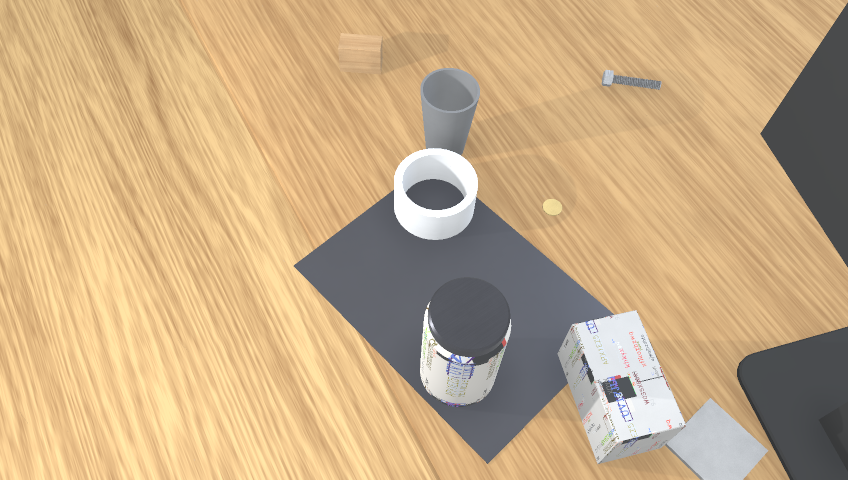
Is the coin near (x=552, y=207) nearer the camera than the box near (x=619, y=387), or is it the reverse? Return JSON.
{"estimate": "box"}
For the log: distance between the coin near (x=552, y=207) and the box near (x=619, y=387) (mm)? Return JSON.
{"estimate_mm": 260}
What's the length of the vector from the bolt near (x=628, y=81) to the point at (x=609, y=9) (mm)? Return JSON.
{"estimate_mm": 150}
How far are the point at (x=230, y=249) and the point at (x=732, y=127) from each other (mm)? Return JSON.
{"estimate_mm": 1080}
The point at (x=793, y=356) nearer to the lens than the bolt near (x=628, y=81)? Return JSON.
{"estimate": true}
